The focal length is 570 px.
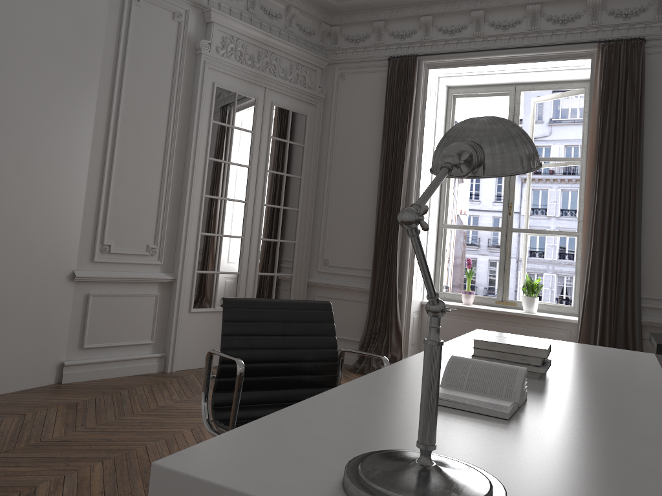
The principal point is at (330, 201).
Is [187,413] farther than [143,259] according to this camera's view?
No

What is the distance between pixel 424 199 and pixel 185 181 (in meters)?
4.21

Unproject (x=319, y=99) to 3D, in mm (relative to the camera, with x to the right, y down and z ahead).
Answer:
(-127, -1082, 6063)

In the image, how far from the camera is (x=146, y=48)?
15.2 ft

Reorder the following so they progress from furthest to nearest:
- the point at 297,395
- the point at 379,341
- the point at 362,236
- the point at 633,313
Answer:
1. the point at 362,236
2. the point at 379,341
3. the point at 633,313
4. the point at 297,395

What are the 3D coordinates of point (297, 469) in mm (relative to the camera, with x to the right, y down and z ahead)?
(-60, 473, 1007)

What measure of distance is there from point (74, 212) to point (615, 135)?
4.38 m

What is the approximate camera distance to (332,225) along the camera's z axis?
599cm

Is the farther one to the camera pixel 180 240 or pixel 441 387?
pixel 180 240

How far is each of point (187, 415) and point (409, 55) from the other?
12.8 ft

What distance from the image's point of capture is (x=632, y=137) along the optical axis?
476 centimetres

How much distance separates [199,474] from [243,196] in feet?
14.6

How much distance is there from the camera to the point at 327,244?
19.7 ft

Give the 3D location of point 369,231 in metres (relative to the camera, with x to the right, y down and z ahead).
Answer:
(0.39, 0.30, 5.80)

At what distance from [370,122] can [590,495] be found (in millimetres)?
5101

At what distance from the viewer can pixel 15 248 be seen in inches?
150

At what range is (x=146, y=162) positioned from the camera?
4.65 m

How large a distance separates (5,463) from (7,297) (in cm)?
136

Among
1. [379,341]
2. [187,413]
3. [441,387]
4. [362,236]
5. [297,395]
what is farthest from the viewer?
[362,236]

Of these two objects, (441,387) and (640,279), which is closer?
(441,387)

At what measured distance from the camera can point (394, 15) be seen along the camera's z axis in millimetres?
5829

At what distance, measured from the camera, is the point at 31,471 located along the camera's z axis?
2633 mm

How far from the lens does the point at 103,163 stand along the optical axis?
14.4ft
